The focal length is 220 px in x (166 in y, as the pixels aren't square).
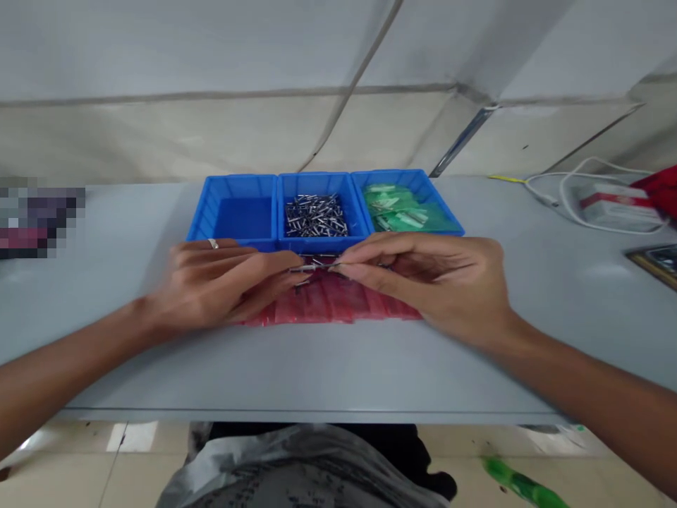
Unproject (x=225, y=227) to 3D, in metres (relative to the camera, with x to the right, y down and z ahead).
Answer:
(-0.167, -0.052, 0.300)

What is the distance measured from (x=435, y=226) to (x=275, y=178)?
0.21m

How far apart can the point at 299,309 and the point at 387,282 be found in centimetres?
10.7

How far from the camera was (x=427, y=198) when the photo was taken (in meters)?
0.32

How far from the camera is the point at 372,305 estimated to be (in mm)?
235

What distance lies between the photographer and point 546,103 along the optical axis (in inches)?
13.40

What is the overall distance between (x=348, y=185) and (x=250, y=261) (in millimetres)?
231

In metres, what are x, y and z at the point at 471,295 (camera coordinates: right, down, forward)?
(0.074, 0.032, 0.153)

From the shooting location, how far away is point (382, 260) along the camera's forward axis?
8.12 inches

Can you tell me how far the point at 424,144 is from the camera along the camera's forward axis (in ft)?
1.44

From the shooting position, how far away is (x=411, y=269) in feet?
0.66

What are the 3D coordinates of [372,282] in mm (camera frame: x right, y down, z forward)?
(20, 24, 153)

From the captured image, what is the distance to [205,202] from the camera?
0.810 feet

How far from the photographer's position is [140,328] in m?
0.14

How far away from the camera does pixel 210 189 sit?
0.27 meters

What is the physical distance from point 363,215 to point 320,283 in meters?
0.11
